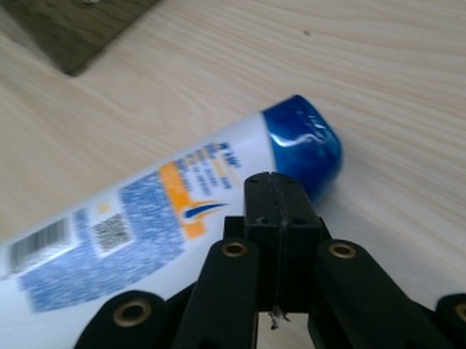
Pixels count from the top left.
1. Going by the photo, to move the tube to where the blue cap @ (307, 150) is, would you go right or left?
right
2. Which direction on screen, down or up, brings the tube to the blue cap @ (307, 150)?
up
